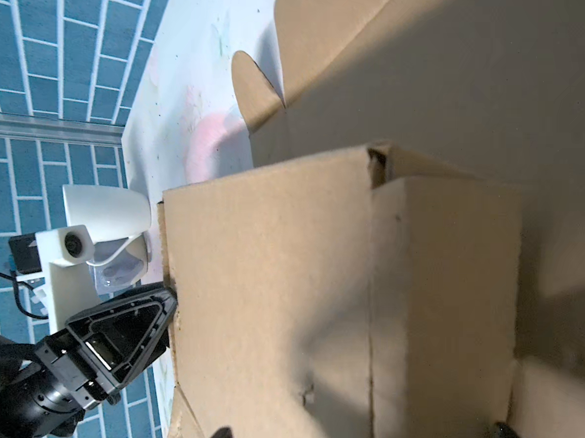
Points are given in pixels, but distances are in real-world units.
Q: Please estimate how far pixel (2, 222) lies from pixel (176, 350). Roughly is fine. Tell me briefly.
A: Straight-line distance, pixel (2, 222) to pixel (176, 350): 587 millimetres.
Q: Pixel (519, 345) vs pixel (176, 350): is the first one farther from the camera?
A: nope
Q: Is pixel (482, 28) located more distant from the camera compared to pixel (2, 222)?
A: nope
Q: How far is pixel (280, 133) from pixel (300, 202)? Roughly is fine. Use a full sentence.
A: The real-world distance between pixel (280, 133) and pixel (300, 202) is approximately 143 millimetres.
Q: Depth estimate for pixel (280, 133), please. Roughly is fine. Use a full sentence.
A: From the viewpoint of this photo, pixel (280, 133) is 235 millimetres away.
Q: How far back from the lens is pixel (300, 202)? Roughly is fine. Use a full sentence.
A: Looking through the camera, pixel (300, 202) is about 100 millimetres away.
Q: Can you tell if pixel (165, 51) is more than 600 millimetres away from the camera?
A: nope
